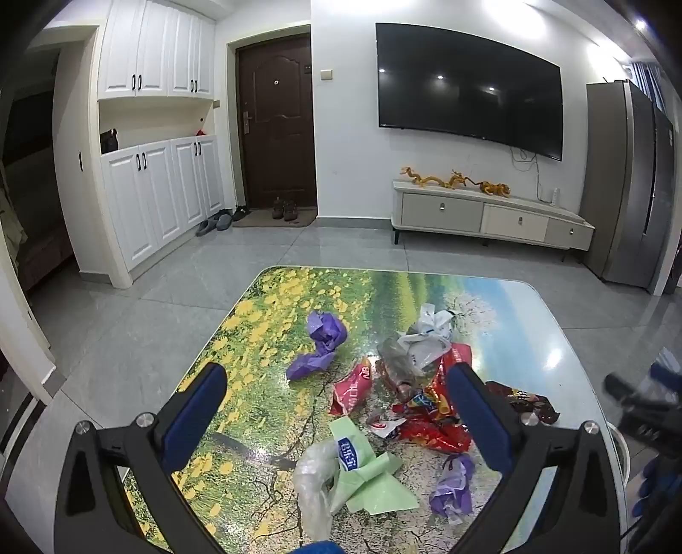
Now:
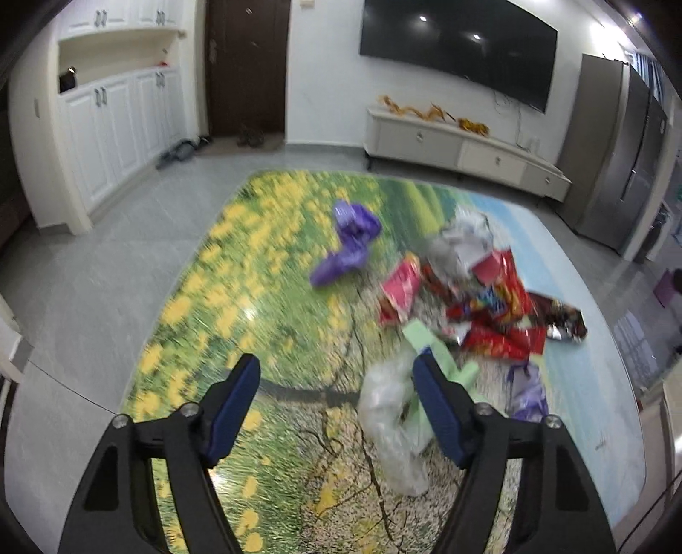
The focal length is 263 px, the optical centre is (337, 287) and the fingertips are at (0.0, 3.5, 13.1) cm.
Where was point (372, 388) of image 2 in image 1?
[305, 461]
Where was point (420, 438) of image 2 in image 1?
[334, 503]
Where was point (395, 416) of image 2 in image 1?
[316, 483]
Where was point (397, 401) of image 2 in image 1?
[317, 473]
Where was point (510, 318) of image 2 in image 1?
[440, 417]
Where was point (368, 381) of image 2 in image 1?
[305, 455]
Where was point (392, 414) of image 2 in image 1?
[314, 481]
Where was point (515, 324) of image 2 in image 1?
[449, 421]
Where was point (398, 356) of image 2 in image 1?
[325, 442]
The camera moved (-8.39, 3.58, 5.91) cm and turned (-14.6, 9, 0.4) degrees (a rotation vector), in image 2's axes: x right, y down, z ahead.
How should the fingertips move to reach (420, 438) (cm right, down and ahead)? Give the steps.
Match in image 1: (334, 503)
Lens distortion: too large to triangulate
Depth by eye ≈ 14.3 cm
Right of the camera ≈ 5.4 cm
Down from the camera ≈ 9.8 cm
From the fingertips = (right, down, depth) − fingertips = (5.4, 9.8, 14.3) − (0.0, 3.5, 13.1) = (5.4, 6.3, 1.2) cm
Is that point where the fingertips would close? no
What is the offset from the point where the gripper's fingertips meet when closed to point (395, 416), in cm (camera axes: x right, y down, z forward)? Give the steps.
Match in image 1: (316, 483)
Lens distortion: too large to triangulate
Depth by eye ≈ 15.0 cm
Right of the camera ≈ 3.7 cm
Down from the camera ≈ 8.2 cm
From the fingertips = (right, down, depth) − fingertips = (3.7, 8.2, 15.0) − (0.0, 3.5, 13.1) = (3.7, 4.7, 1.9) cm
Is that point where the fingertips would close? no
